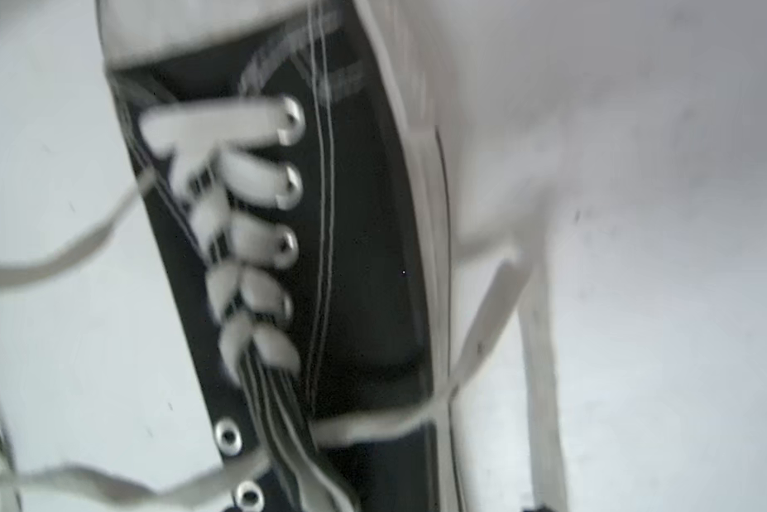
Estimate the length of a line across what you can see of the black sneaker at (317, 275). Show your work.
Physical size ≈ 8.0 cm
Edge pixels: (180, 314), (448, 239)
Size in pixels = √((448 − 180)² + (314 − 239)²) = 278 px
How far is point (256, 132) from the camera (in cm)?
14.5
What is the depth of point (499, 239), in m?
0.16
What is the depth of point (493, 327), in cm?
16.6
